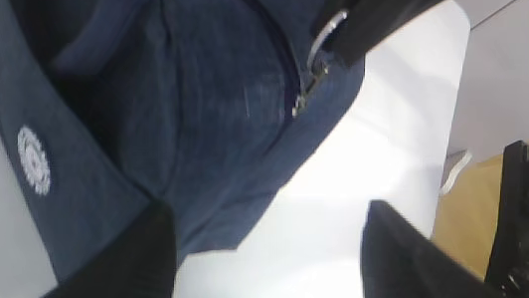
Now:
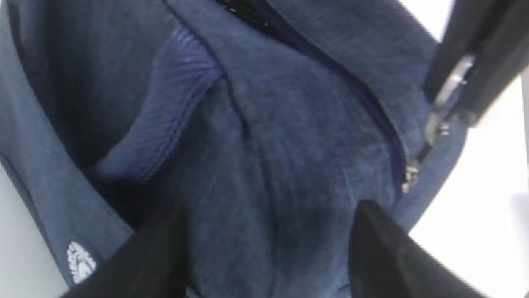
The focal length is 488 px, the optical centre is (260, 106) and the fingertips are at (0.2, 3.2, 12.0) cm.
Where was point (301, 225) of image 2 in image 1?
[201, 120]
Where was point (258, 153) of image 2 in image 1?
[175, 60]
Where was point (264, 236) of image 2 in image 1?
[171, 123]
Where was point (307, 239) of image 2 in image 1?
[205, 131]
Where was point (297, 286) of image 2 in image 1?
[194, 167]
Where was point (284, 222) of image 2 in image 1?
[188, 115]
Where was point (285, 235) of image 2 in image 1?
[188, 126]
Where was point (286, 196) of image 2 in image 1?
[192, 95]
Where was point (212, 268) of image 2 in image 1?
[133, 152]
